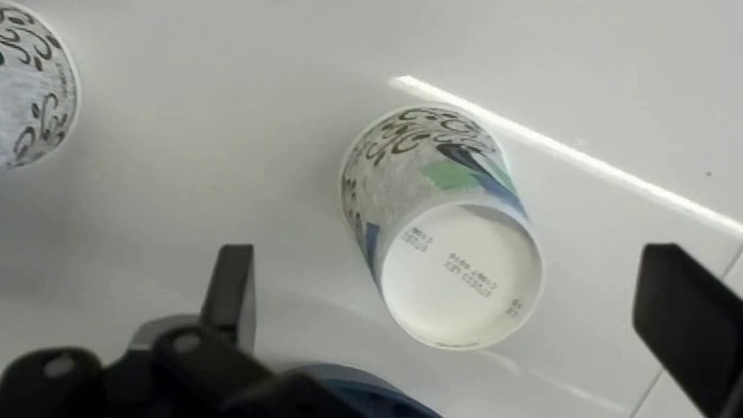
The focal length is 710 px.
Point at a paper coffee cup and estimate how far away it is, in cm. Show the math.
Pixel: (429, 198)
Endpoints: (367, 262), (516, 194)
Size in pixels = sqrt((516 - 367)^2 + (262 - 194)^2) = 164 px
Physical size: about 6.1 cm
Depth = focal length * physical size / size in pixels = 710 * 6.1 / 164 = 26.4 cm
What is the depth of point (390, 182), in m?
0.29
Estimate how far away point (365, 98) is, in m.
0.36
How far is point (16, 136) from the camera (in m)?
0.31
